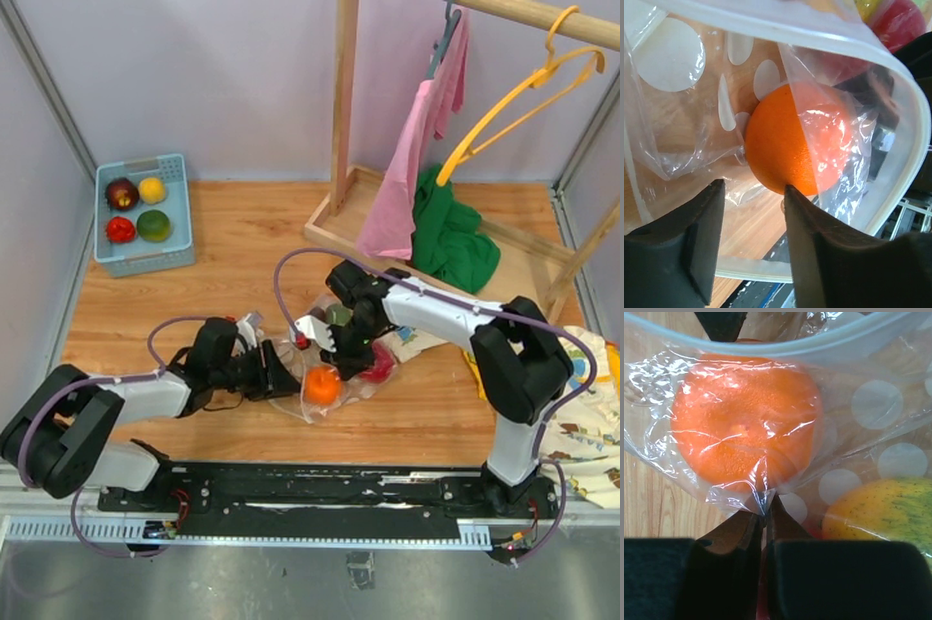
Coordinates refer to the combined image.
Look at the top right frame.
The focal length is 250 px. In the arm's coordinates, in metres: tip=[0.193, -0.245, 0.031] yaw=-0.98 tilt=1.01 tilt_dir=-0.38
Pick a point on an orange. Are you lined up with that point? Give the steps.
Orange: pixel (792, 151)
Spot straight below the gripper: (721, 174)
Offset right in the image ≈ 0.017 m
Offset up in the image ≈ 0.022 m
Image right, in the arm's axes = (cos(yaw), sin(yaw)) = (cos(-0.98), sin(-0.98)) = (0.557, -0.830)
Image up, in the arm's axes = (-sin(yaw), cos(yaw)) = (0.830, 0.557)
Move = offset right × image right + offset up × image up = 0.017 × (0.557, -0.830) + 0.022 × (0.830, 0.557) = (0.028, -0.002) m
New position = tip + move = (0.193, -0.245) + (0.028, -0.002) = (0.221, -0.247) m
Length of the move = √(0.028² + (-0.002)²) = 0.028 m
Lined up (within 0.02 m)? 0.028 ≥ 0.02, so no
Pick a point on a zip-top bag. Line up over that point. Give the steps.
Zip-top bag: pixel (667, 134)
Spot straight below the gripper: (721, 174)
Offset right in the image ≈ -0.037 m
Offset up in the image ≈ 0.036 m
Image right, in the arm's axes = (cos(yaw), sin(yaw)) = (cos(-0.98), sin(-0.98)) = (0.557, -0.830)
Image up, in the arm's axes = (-sin(yaw), cos(yaw)) = (0.830, 0.557)
Move = offset right × image right + offset up × image up = -0.037 × (0.557, -0.830) + 0.036 × (0.830, 0.557) = (0.009, 0.051) m
New position = tip + move = (0.193, -0.245) + (0.009, 0.051) = (0.202, -0.194) m
Length of the move = √(0.009² + 0.051²) = 0.052 m
Already lined up (within 0.02 m)? 0.052 ≥ 0.02, so no
